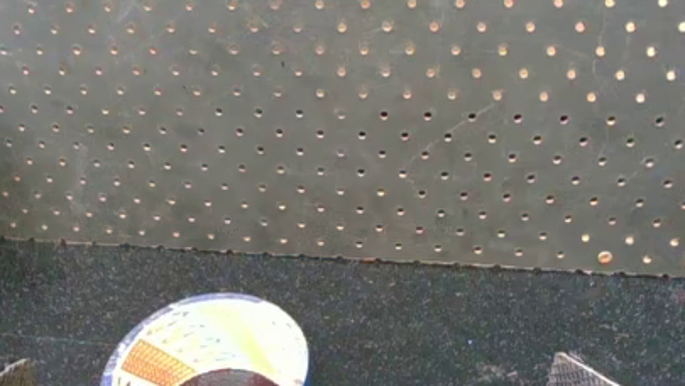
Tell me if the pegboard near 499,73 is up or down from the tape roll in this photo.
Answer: up
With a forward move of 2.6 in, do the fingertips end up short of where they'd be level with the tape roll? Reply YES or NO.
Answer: YES
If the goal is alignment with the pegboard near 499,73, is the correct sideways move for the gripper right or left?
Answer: right
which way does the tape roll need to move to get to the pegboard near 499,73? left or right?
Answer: right
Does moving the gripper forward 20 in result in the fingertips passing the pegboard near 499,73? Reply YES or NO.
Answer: YES
